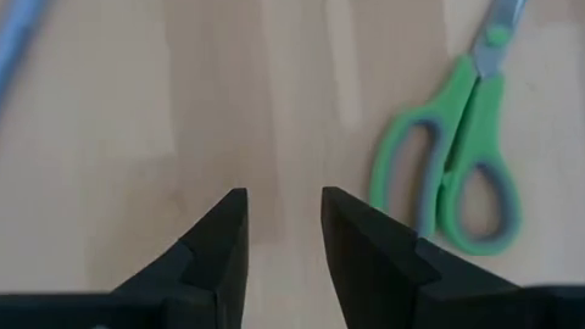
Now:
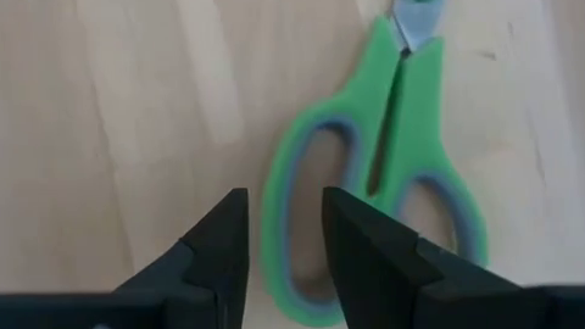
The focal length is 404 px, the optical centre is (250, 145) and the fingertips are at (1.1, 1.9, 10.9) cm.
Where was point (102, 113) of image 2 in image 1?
[272, 104]
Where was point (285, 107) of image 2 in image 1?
[392, 109]
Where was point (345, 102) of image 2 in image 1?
[434, 107]
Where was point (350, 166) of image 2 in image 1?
[434, 150]
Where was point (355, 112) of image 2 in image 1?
[440, 115]
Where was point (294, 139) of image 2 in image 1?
[399, 129]
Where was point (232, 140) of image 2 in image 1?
[355, 131]
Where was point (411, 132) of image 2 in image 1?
[477, 132]
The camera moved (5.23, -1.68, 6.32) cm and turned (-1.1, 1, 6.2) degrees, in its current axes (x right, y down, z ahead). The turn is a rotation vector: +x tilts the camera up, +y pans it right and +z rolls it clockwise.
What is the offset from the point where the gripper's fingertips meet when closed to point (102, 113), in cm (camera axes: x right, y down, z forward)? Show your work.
Match in image 1: (272, 104)
Lens distortion: small
Corrected for the turn = (272, 104) rotated by (1.1, -1, -6.2) degrees = (260, 94)
Parallax in x = 260 - 102 = 158 px
Pixels from centre = 260 - 250 = 10 px
Depth = (focal length * move right - pixels from centre * move ahead) / parallax = (404 * 5.23 - 10 * 6.32) / 158 = (2112.92 - 63.2) / 158 = 2049.72 / 158 = 13.0 cm
Right of the camera = (x - centre x) * depth / focal length = (102 - 250) * 13.0 / 404 = -4.8 cm
Down from the camera = (y - centre y) * depth / focal length = (113 - 145) * 13.0 / 404 = -1.0 cm
From the fingertips = (right, down, depth) - fingertips = (-4.8, -1.0, 13.0) - (1.1, 1.9, 10.9) = (-5.9, -2.9, 2.1) cm
Would closing now pinch that exact spot? no
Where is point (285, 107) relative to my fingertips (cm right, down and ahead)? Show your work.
Match in image 1: (392, 109)
Lens distortion: small
Corrected for the turn = (392, 109) rotated by (1.1, -1, -6.2) degrees = (379, 87)
Parallax in x = 379 - 285 = 94 px
Pixels from centre = 379 - 250 = 129 px
Depth = (focal length * move right - pixels from centre * move ahead) / parallax = (404 * 5.23 - 129 * 6.32) / 94 = (2112.92 - 815.28) / 94 = 1297.64 / 94 = 13.8 cm
Right of the camera = (x - centre x) * depth / focal length = (285 - 250) * 13.8 / 404 = 1.2 cm
Down from the camera = (y - centre y) * depth / focal length = (107 - 145) * 13.8 / 404 = -1.3 cm
From the fingertips = (right, down, depth) - fingertips = (1.2, -1.3, 13.8) - (1.1, 1.9, 10.9) = (0.1, -3.2, 2.9) cm
Would closing now pinch that exact spot? no
